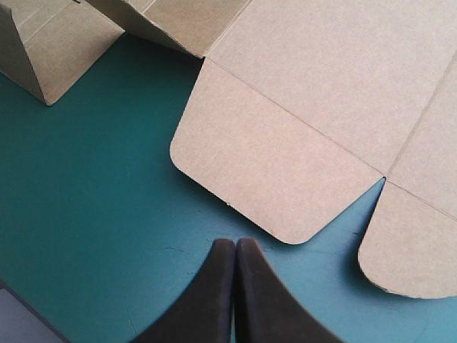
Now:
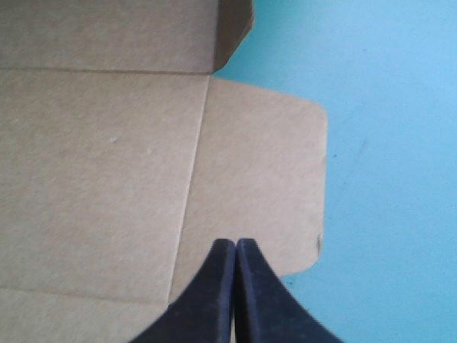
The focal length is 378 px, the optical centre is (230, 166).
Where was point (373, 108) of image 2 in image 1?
out of view
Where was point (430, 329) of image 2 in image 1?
out of view
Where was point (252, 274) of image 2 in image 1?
on the gripper
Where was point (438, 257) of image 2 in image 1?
out of view
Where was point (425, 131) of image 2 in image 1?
out of view
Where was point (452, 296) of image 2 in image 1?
out of view
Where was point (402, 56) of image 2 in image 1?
out of view
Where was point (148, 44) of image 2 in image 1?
out of view
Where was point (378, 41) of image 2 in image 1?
out of view
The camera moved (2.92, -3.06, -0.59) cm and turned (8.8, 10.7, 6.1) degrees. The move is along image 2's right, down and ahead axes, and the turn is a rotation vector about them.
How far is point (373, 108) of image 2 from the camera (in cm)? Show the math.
In image 1: out of view, so can't triangulate
Estimated depth ≈ 43.0 cm
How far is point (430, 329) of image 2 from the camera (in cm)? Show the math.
In image 1: out of view, so can't triangulate
Estimated depth ≈ 31.0 cm
